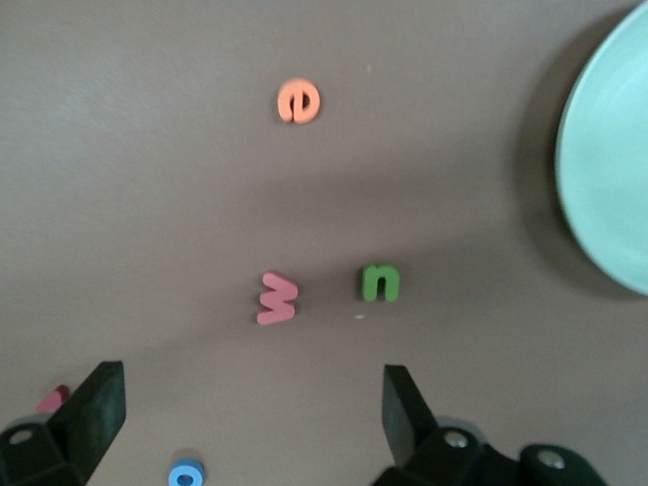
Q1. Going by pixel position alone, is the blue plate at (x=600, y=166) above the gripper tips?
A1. Yes.

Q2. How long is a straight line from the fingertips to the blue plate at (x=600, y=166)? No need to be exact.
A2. Looks like 10 inches.

